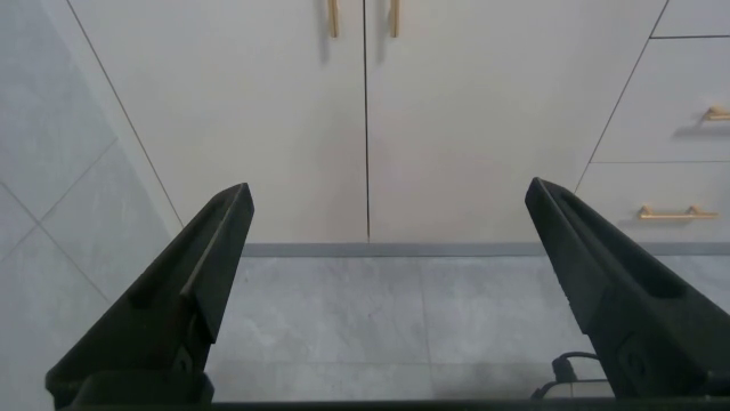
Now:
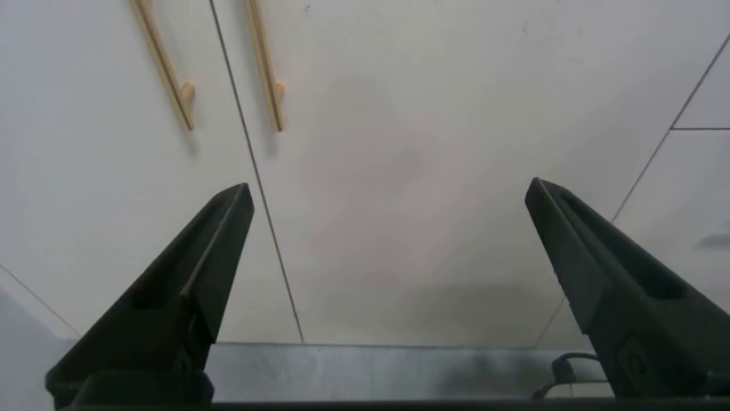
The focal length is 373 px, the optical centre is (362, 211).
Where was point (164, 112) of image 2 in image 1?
[326, 24]
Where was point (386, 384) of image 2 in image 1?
[431, 282]
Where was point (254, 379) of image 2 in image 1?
[323, 280]
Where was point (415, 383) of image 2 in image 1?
[454, 280]
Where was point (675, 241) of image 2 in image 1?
[655, 134]
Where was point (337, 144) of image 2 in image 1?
[433, 49]
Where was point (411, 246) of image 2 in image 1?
[469, 137]
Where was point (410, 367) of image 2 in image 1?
[449, 270]
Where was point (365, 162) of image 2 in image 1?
[449, 64]
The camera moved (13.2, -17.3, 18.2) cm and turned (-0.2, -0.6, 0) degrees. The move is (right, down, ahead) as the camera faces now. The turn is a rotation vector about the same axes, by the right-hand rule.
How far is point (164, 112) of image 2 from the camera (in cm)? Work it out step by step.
Same point in image 1: (326, 24)
Lens distortion: small
Corrected for the turn = (326, 24) rotated by (0.2, 0.6, 0) degrees = (330, 23)
Shift in x = 330 − 164 = 166 px
Pixels from centre = 330 − 362 = -32 px
Depth = (focal length × move right − pixels from centre × move ahead) ÷ shift = (373 × 13.2 − (-32) × 18.2) ÷ 166 = (4923.6 − (-582.4)) ÷ 166 = 5506 ÷ 166 = 33.2 cm
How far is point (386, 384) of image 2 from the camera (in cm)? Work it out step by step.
Same point in image 1: (431, 282)
Lens distortion: small
Corrected for the turn = (431, 282) rotated by (0.2, 0.6, 0) degrees = (435, 281)
Shift in y = 281 − 384 = -103 px
Pixels from centre = 281 − 211 = 70 px
Depth = (focal length × move down − pixels from centre × move ahead) ÷ shift = (373 × (-17.3) − 70 × 18.2) ÷ (-103) = (-6452.9 − 1274) ÷ (-103) = -7726.9 ÷ (-103) = 75.0 cm
